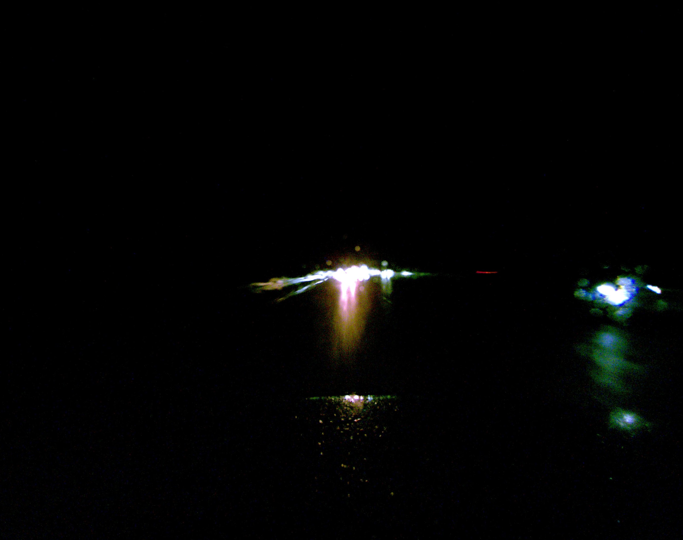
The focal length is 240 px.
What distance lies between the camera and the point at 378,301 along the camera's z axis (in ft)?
41.4

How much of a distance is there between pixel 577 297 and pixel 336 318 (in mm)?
8368

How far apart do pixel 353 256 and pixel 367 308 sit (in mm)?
7435

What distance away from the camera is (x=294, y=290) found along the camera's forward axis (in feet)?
68.1

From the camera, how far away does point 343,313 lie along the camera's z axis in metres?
9.42

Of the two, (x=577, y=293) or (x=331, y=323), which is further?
(x=577, y=293)

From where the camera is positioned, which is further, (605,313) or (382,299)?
(382,299)

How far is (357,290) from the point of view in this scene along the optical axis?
1950cm

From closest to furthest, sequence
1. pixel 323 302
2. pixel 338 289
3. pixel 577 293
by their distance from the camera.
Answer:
pixel 577 293
pixel 323 302
pixel 338 289

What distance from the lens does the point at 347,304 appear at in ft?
38.7

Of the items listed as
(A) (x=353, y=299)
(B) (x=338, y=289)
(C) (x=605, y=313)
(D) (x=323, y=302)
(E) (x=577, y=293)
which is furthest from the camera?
(B) (x=338, y=289)

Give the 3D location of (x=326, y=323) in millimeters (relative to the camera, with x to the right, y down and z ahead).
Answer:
(-511, 1633, 7732)

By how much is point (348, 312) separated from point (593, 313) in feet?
26.9

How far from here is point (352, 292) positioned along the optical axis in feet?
59.9

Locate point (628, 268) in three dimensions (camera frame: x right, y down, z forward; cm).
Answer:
(4229, -69, 3546)

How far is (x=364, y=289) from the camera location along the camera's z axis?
20.6 m

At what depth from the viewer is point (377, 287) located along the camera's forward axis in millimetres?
22180

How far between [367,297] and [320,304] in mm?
3319

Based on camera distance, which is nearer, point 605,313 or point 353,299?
point 605,313

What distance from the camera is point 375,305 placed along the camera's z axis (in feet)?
36.2

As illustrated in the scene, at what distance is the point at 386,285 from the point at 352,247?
2122 cm

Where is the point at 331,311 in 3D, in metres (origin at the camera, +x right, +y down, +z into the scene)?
(-0.48, 1.60, 9.97)

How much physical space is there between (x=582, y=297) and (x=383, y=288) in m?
12.9
